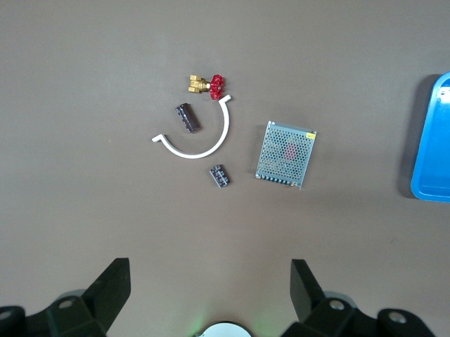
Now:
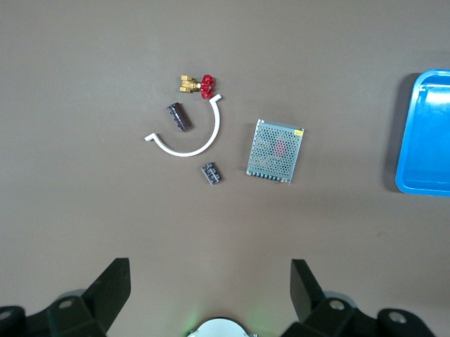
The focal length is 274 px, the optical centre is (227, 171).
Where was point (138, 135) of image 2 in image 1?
[145, 135]
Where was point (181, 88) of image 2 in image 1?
[189, 88]
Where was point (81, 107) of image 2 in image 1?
[87, 107]
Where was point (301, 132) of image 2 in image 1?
[313, 135]
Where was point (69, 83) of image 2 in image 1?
[75, 82]
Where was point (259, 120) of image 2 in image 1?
[270, 122]
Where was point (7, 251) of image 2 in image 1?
[13, 250]
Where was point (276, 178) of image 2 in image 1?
[286, 182]
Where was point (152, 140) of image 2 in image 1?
[160, 141]
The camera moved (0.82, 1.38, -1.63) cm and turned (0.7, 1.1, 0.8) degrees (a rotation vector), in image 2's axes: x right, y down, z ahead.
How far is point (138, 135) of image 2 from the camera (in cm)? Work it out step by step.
Match in image 1: (145, 135)
Lens distortion: small
With the camera's turn undone = (145, 135) rotated by (-0.7, -1.1, -0.8) degrees = (139, 139)
Disparity in y = 139 − 135 = 4 px, too small to triangulate
Depth by eye ≈ 64.5 cm
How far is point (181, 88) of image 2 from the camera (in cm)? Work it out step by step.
Match in image 1: (189, 88)
Lens distortion: small
With the camera's turn undone = (189, 88) rotated by (-0.7, -1.1, -0.8) degrees = (183, 92)
Disparity in y = 92 − 88 = 4 px, too small to triangulate
Depth by eye ≈ 59.6 cm
